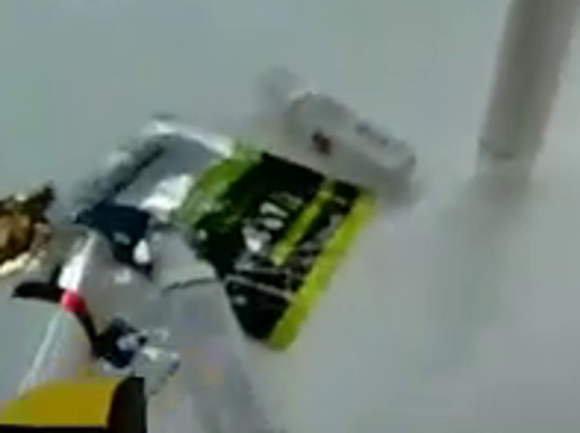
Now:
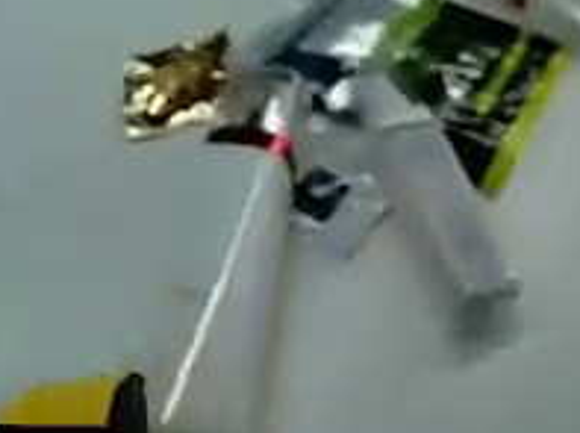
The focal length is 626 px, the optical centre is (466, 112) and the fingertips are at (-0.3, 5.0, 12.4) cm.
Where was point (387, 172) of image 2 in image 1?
[173, 327]
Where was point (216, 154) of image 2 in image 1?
[19, 308]
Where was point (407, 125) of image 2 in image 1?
[183, 283]
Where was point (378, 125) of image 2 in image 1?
[163, 282]
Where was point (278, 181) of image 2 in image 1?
[72, 334]
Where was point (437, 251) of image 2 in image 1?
[210, 404]
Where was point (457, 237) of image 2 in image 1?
[225, 391]
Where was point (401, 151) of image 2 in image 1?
[180, 308]
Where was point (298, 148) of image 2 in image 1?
[93, 303]
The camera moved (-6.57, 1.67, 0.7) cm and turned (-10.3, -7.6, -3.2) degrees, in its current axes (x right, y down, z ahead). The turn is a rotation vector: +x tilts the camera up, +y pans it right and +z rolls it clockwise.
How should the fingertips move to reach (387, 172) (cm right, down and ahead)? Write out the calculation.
Match in image 1: (173, 327)
Lens distortion: too large to triangulate
Depth by eye ≈ 25.8 cm
Right of the camera = (x − centre x) × depth / focal length = (387 − 466) × 25.8 / 626 = -3.3 cm
Down from the camera = (y − centre y) × depth / focal length = (172 − 112) × 25.8 / 626 = 2.5 cm
From the fingertips = (right, down, depth) − fingertips = (-3.3, 2.5, 25.8) − (-0.3, 5.0, 12.4) = (-3.0, -2.5, 13.4) cm
Between the fingers? no
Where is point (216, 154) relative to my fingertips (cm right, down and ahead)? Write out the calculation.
Match in image 1: (19, 308)
Lens distortion: too large to triangulate
Depth by eye ≈ 23.2 cm
Right of the camera ≈ -9.9 cm
Down from the camera ≈ 1.7 cm
From the fingertips = (right, down, depth) − fingertips = (-9.9, 1.7, 23.2) − (-0.3, 5.0, 12.4) = (-9.6, -3.3, 10.8) cm
Between the fingers? no
